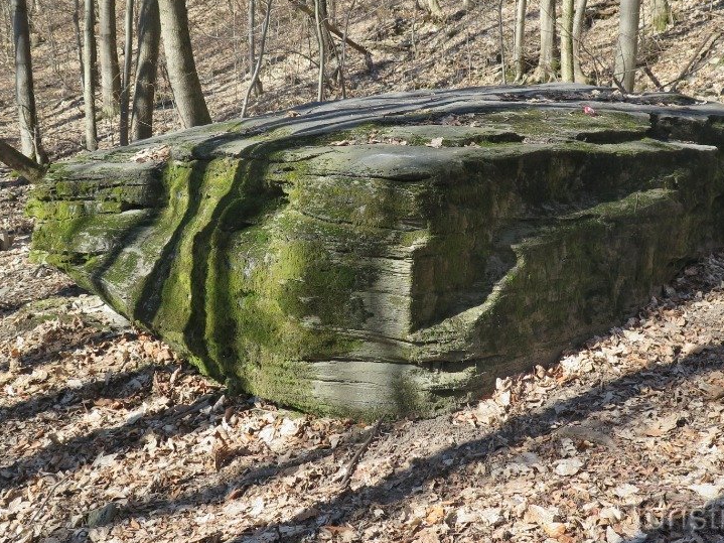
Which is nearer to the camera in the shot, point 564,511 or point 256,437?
point 564,511

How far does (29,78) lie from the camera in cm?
1311

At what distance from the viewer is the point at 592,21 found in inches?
735

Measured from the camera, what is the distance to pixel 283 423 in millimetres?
5586

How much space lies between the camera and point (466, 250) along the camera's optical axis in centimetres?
509

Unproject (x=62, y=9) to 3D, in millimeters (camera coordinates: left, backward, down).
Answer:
(12620, -31061, -11085)

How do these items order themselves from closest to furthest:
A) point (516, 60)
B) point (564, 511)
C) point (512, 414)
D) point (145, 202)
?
point (564, 511) < point (512, 414) < point (145, 202) < point (516, 60)

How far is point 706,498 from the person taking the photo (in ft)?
12.5

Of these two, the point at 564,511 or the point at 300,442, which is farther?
the point at 300,442

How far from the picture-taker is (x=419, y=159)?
16.3 feet

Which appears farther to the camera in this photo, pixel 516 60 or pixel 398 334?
pixel 516 60

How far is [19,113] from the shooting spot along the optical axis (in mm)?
15246

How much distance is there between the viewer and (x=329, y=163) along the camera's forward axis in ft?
17.4

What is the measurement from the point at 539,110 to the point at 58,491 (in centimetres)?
514

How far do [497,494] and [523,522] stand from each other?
1.08ft

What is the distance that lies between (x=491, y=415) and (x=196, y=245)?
2.69 meters

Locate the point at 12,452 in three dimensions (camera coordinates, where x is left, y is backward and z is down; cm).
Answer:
(277, -602, 143)

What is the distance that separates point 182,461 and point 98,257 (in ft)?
7.47

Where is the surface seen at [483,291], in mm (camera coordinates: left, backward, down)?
(-866, -5136, 142)

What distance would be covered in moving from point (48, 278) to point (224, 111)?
10.0 meters

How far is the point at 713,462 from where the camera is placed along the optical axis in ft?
13.4

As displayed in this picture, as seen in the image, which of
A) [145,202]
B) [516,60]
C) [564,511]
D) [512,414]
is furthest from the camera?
[516,60]

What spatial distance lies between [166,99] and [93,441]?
49.6ft
